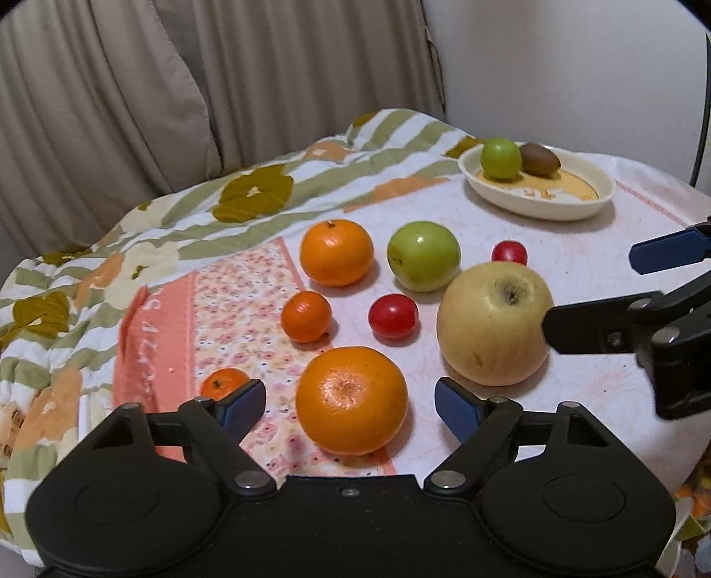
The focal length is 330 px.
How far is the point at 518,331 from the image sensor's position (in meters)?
0.15

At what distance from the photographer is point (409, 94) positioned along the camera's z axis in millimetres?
1290

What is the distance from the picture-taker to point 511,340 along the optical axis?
0.497 ft

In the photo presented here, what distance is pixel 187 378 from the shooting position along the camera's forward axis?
0.24 meters

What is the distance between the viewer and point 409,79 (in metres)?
1.24

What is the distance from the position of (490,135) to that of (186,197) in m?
1.21

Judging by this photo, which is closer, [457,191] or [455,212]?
[455,212]

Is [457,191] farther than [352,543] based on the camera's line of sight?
Yes

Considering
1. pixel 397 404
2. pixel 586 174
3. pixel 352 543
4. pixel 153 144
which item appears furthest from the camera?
pixel 153 144

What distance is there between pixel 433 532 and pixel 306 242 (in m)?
0.24

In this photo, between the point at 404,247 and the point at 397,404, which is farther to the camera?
the point at 404,247

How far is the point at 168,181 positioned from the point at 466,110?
1.28 m

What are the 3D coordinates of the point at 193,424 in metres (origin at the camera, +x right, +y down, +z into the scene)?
(-0.045, 0.033, 0.084)

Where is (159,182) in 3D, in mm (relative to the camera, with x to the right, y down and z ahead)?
(-748, -499, 1076)

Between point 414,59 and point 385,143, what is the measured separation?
56.4cm

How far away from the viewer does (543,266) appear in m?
0.25

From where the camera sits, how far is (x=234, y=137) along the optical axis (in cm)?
112.0

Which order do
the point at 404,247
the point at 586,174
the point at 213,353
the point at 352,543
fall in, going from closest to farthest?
the point at 352,543, the point at 404,247, the point at 213,353, the point at 586,174

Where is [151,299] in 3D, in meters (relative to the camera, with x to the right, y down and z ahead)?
(-0.217, -0.011, 0.317)

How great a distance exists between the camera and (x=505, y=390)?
179mm

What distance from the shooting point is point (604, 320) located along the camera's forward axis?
0.09 m

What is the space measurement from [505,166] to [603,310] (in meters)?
0.33

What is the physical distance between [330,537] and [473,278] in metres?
0.15
